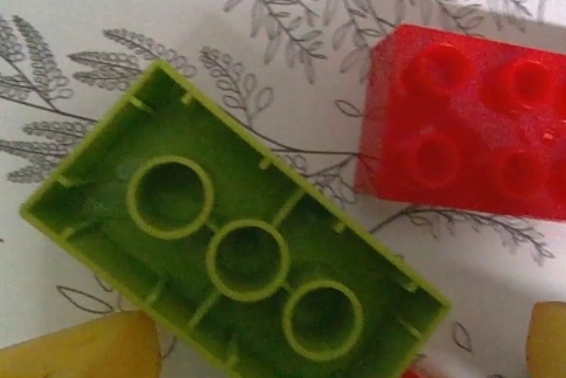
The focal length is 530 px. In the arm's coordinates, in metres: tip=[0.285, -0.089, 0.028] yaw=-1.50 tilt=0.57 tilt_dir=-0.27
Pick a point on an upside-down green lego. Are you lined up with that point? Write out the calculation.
Upside-down green lego: at (234, 254)
Where the gripper would land: (342, 334)
Offset right in the image ≈ -0.019 m
Offset up in the image ≈ 0.014 m
Image right, in the arm's axes = (cos(yaw), sin(yaw)) = (cos(-1.50), sin(-1.50)) = (0.071, -0.997)
Image up, in the arm's axes = (-sin(yaw), cos(yaw)) = (0.997, 0.071)
Move = offset right × image right + offset up × image up = -0.019 × (0.071, -0.997) + 0.014 × (0.997, 0.071) = (0.013, 0.020) m
New position = tip + move = (0.285, -0.089) + (0.013, 0.020) = (0.298, -0.069) m
Distance to move = √(0.013² + 0.020²) = 0.024 m
Lined up (within 0.02 m)? 0.024 ≥ 0.02, so no
